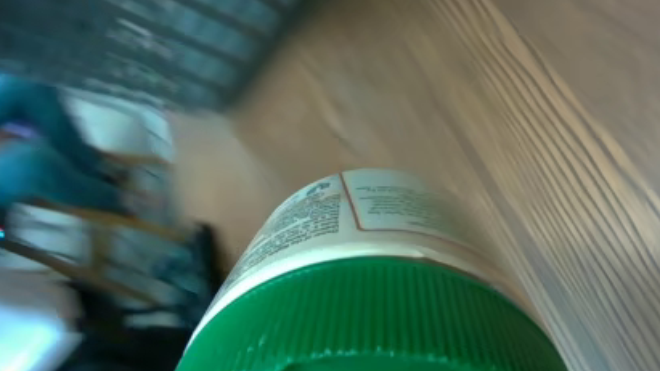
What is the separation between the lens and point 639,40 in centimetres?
28.7

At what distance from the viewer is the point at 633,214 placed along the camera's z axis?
267 mm

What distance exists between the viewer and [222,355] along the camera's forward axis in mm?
69

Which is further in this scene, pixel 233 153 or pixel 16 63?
pixel 233 153

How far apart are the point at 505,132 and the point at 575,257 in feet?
0.319

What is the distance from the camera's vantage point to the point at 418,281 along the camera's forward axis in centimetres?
7.5

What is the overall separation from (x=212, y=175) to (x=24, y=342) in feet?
0.887

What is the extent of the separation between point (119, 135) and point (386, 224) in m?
2.234

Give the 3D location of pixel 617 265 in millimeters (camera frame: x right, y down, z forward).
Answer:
(157, 43, 267)

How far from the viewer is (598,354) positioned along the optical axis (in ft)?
0.861

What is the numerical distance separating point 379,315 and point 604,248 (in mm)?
254

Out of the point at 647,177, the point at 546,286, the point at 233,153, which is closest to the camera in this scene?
the point at 647,177

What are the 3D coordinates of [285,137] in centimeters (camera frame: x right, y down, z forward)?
(-4.2, -4.6, 52.0)

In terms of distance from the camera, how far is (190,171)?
647 mm

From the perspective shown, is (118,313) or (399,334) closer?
(399,334)

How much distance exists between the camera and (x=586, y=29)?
313 mm

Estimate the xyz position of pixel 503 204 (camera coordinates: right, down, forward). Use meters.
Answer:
(0.112, 0.012, 0.327)

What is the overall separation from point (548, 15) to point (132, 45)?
35.6cm

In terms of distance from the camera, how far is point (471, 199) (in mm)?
346

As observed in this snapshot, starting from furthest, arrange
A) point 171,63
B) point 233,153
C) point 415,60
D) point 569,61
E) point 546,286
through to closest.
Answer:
point 233,153 > point 171,63 > point 415,60 > point 569,61 > point 546,286

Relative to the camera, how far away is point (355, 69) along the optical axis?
1.533 ft

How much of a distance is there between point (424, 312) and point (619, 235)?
0.816ft

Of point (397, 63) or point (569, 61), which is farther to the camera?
point (397, 63)
